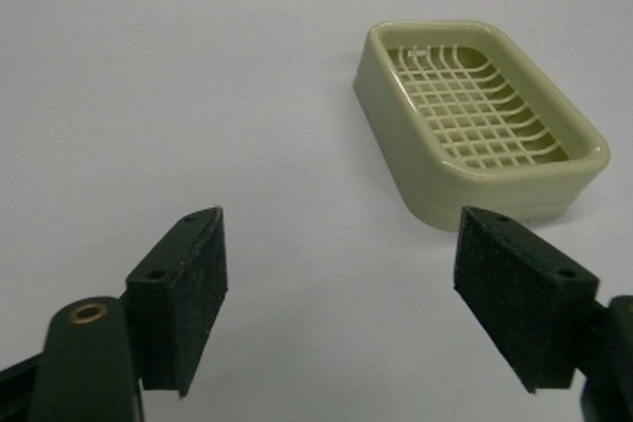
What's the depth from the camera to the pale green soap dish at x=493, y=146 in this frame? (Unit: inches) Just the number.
7
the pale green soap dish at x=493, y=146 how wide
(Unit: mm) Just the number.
129
